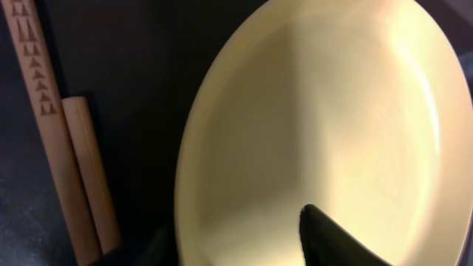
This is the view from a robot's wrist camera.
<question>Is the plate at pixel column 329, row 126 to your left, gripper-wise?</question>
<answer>no</answer>
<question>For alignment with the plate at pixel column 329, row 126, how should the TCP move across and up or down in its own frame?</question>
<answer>5 cm to the right; 2 cm up</answer>
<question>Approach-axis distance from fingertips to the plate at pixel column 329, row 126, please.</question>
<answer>4 cm</answer>
